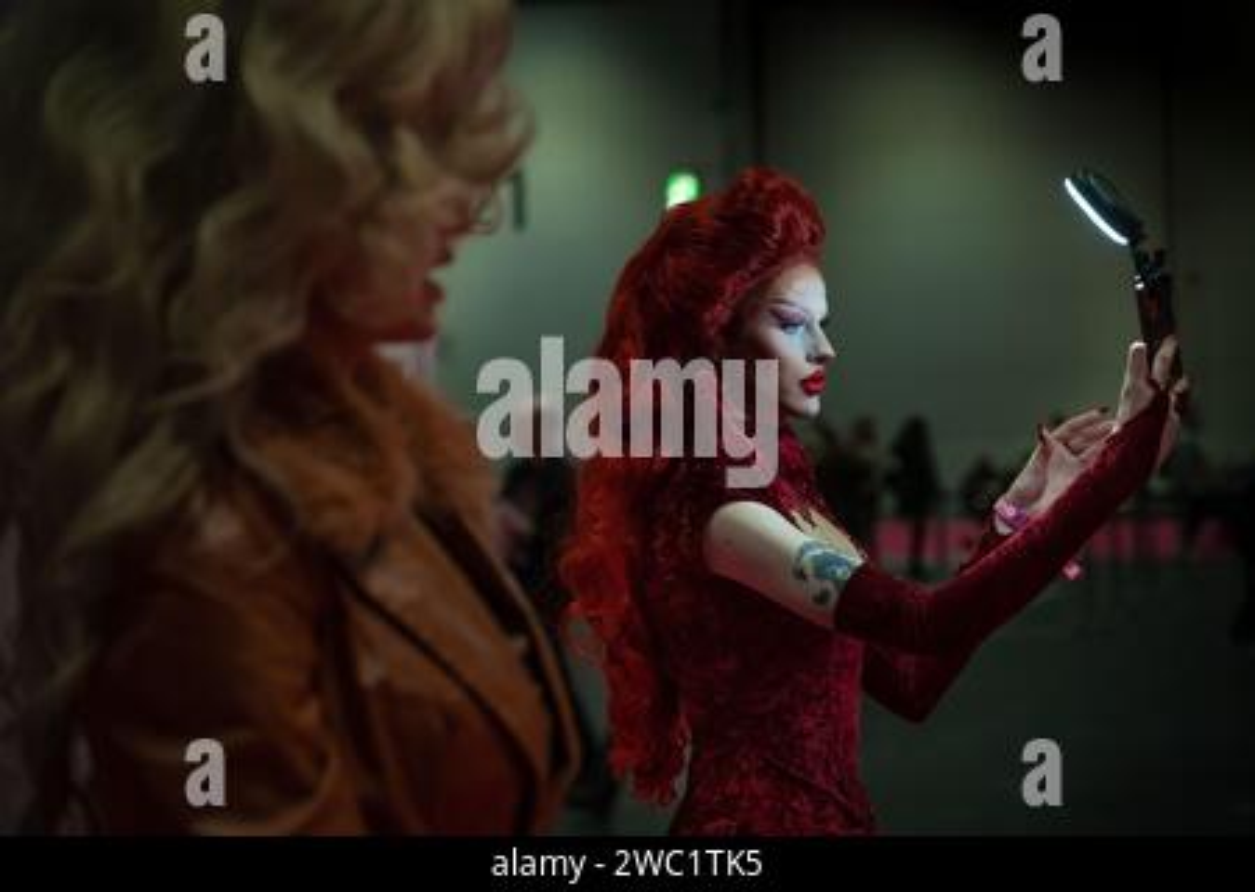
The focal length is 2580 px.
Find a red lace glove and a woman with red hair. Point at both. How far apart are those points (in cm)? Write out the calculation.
Red lace glove: at (1005, 561), depth ≈ 318.7 cm
Woman with red hair: at (776, 561), depth ≈ 326.3 cm
Gap across the image ≈ 27.8 cm
Depth gap = 326.3 - 318.7 = 7.6 cm
Total distance = √(gap across the image² + depth gap²) = √(27.8² + 7.6²) = 28.8 cm
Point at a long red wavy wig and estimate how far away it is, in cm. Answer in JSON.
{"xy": [623, 491], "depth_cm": 340.7}
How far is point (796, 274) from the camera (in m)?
3.377
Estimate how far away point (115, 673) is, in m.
2.714
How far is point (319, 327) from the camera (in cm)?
278.5
